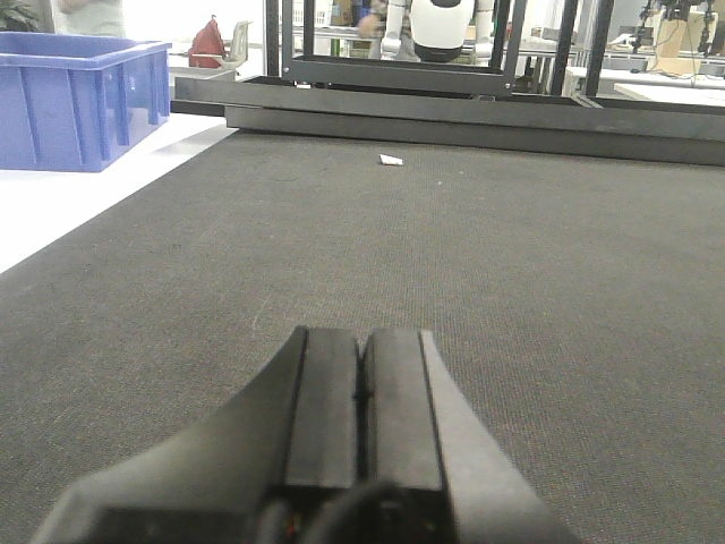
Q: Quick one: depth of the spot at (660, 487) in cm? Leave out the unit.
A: 27.7
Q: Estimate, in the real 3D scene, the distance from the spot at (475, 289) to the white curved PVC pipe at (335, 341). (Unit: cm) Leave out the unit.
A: not in the image
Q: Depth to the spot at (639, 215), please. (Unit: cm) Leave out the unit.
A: 68.0
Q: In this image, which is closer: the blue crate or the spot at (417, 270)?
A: spot at (417, 270)
